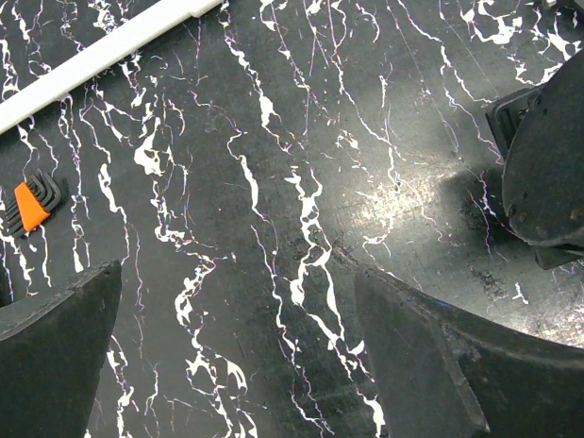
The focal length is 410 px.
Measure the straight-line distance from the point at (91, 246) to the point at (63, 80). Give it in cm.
17.6 cm
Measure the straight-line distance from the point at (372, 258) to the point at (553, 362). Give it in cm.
27.1 cm
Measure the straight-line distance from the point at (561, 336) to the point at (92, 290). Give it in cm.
31.1 cm
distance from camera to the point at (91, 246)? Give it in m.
0.390 m
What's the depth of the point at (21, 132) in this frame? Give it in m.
0.425 m
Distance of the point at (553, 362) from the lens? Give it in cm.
6.4 cm
